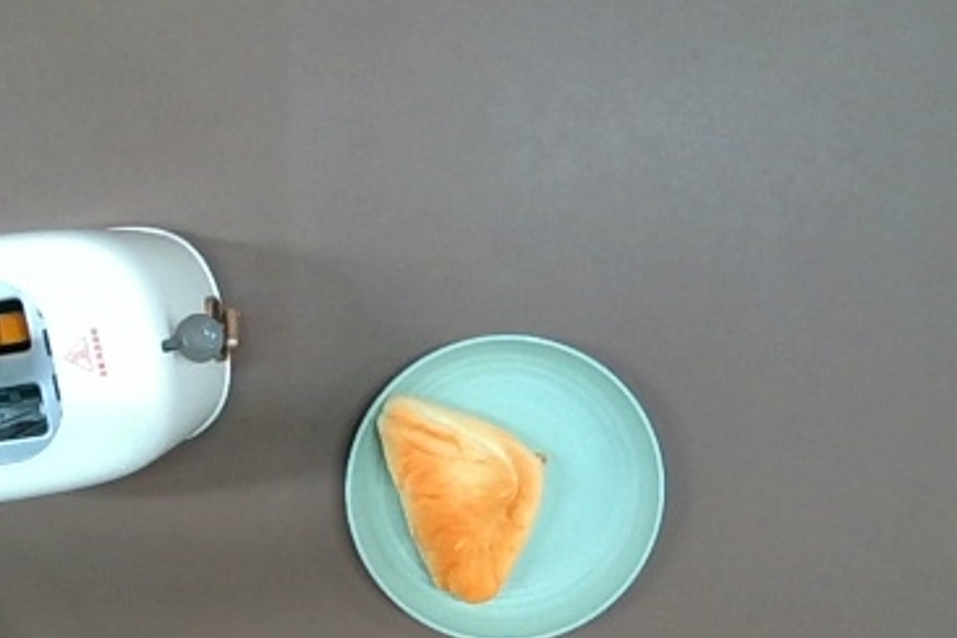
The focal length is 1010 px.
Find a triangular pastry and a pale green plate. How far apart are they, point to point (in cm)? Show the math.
Triangular pastry: at (469, 482), depth ~ 60.7 cm
Pale green plate: at (545, 390), depth ~ 63.8 cm
Difference in the image plane ~ 7.5 cm
Depth difference = 63.8 - 60.7 = 3.1 cm
Total distance = sqrt(difference in the image plane**2 + depth difference**2) = sqrt(7.5**2 + 3.1**2) = 8.1 cm
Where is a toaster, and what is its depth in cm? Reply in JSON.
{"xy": [27, 364], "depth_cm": 49.1}
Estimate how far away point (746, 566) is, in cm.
66.3
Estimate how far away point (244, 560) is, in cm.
67.0
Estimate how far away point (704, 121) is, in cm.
61.6
